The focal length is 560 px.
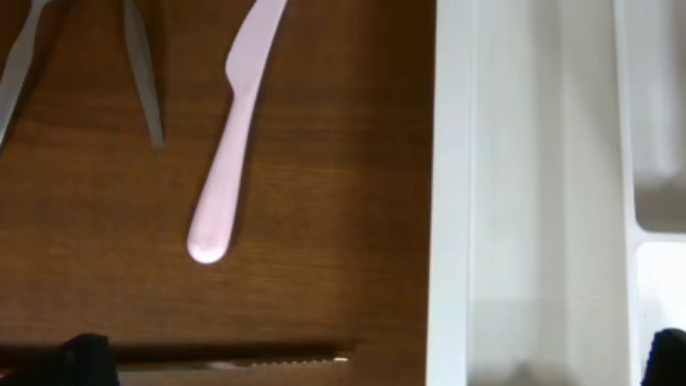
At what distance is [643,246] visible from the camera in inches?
9.91

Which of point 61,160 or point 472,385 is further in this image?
point 61,160

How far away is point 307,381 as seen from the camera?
294mm

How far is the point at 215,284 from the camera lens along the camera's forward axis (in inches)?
12.00

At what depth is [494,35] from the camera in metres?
0.318

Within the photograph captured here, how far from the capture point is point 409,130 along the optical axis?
313 mm

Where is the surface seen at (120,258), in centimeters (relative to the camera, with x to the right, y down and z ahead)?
(-11.7, 3.5, 30.9)

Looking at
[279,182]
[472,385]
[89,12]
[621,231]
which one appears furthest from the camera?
[89,12]

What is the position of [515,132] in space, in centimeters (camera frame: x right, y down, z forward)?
(9.7, -3.4, 30.9)

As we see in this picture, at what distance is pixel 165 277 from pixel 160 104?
0.316ft

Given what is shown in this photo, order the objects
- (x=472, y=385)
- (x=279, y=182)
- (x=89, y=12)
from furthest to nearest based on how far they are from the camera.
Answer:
(x=89, y=12) → (x=279, y=182) → (x=472, y=385)

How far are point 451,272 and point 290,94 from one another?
13.9 cm

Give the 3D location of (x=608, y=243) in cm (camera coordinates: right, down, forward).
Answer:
(12.8, 2.4, 26.2)

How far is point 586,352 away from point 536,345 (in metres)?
0.025

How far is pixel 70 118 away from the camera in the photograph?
1.062ft

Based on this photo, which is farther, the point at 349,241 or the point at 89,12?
the point at 89,12

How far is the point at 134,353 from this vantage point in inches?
11.86

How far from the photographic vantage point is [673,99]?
308 mm

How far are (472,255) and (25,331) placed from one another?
0.236 m

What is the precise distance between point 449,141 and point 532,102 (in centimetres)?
8.1

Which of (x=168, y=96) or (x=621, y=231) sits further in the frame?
(x=168, y=96)

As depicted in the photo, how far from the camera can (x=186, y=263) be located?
1.008 feet

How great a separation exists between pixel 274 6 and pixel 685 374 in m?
0.296
